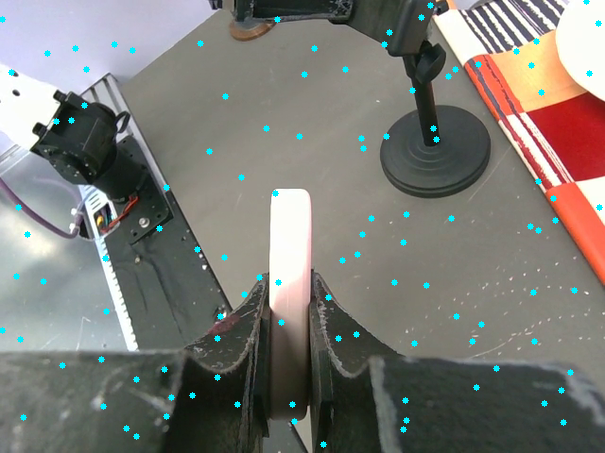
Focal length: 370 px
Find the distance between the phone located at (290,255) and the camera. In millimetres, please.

106

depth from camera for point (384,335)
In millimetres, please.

341

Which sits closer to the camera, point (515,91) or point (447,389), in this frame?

point (447,389)

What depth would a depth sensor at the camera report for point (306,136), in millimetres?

474

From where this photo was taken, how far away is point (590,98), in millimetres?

364

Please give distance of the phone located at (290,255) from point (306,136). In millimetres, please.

390

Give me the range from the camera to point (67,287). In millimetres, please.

498

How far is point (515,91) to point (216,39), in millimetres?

483

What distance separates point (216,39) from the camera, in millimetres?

635

